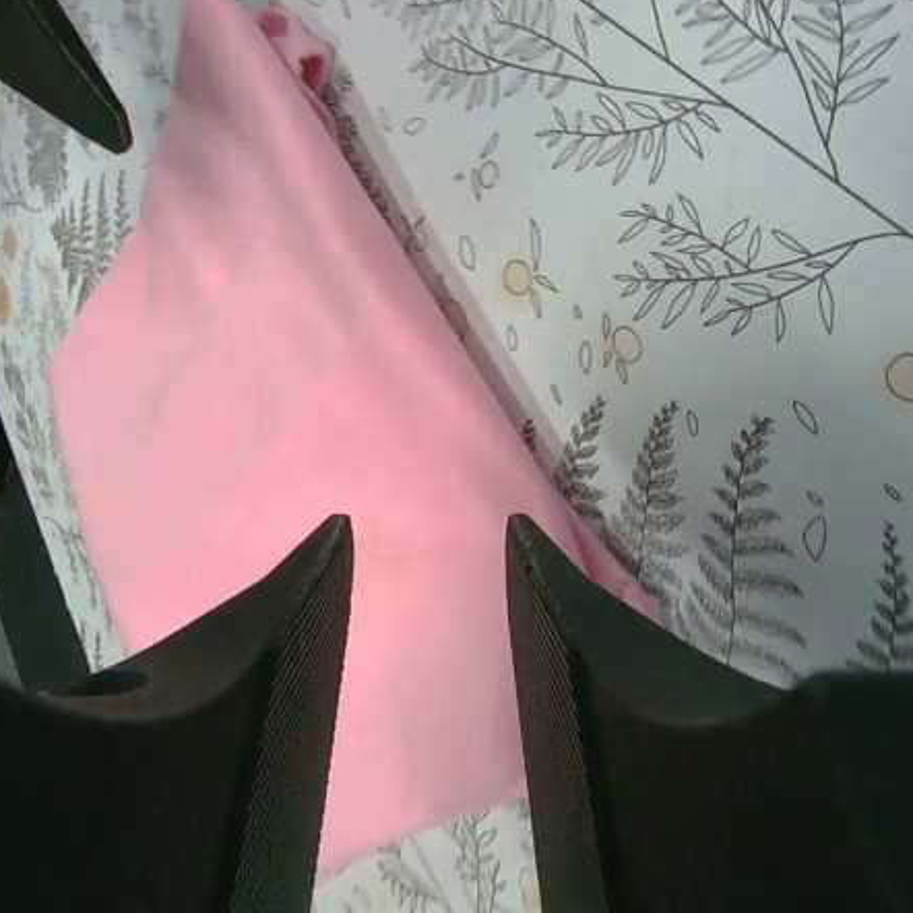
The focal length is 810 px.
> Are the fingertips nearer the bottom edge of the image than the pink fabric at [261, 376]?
Yes.
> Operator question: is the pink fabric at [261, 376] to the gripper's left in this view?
yes
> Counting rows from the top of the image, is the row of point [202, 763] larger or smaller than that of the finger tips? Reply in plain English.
The row number is larger for point [202, 763].
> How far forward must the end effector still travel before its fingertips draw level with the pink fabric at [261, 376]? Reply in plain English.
Along the gripper's pointing direction, the pink fabric at [261, 376] lies ahead of the fingertips by 3.7 in.
